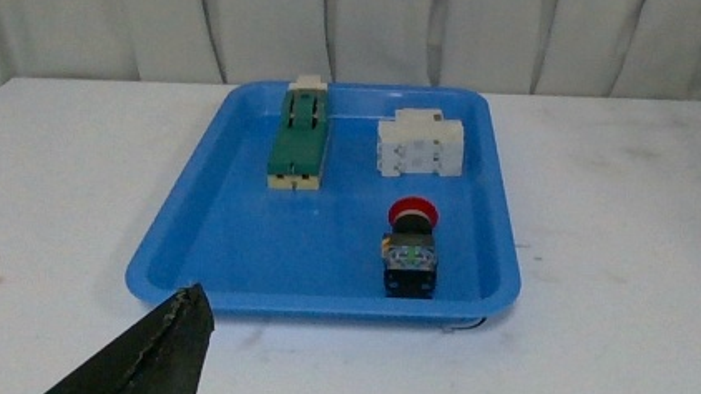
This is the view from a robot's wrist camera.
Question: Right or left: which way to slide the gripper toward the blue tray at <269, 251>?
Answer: Compared with the jaws, the blue tray at <269, 251> is off to the left.

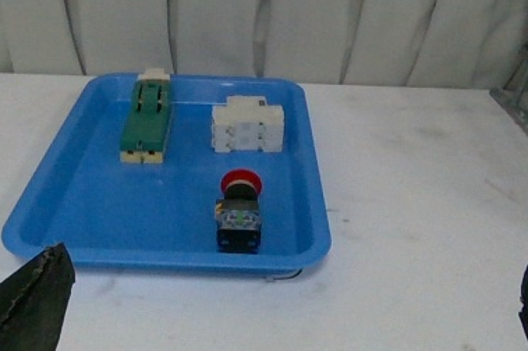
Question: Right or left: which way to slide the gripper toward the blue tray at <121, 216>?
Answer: Compared with the jaws, the blue tray at <121, 216> is off to the left.

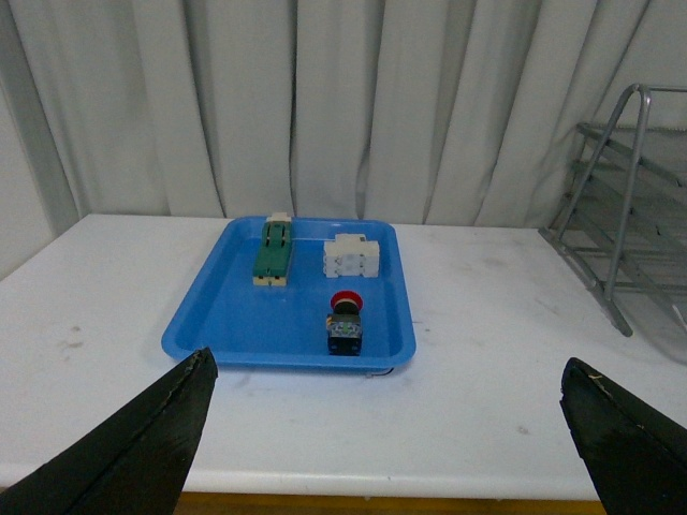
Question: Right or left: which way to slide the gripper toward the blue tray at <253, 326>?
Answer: Compared with the jaws, the blue tray at <253, 326> is off to the left.

